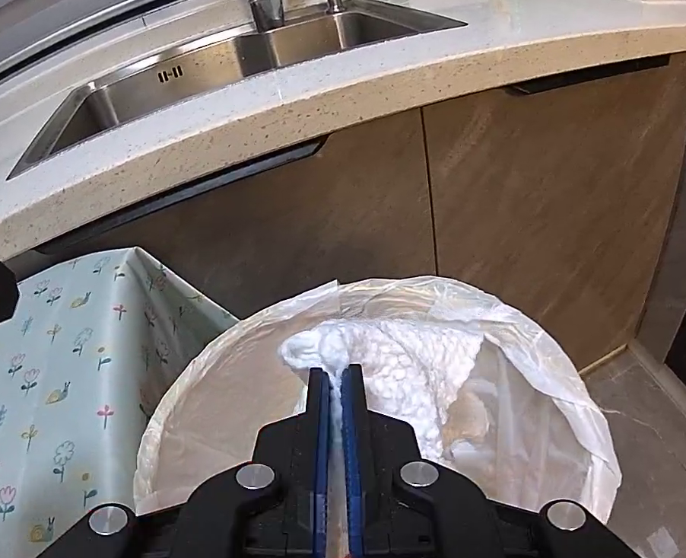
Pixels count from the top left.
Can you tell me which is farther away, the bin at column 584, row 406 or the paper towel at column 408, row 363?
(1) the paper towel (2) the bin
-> (2)
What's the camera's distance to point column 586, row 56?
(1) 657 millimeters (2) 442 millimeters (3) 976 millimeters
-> (2)
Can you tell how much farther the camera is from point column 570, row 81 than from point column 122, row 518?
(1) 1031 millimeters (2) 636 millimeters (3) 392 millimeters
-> (3)
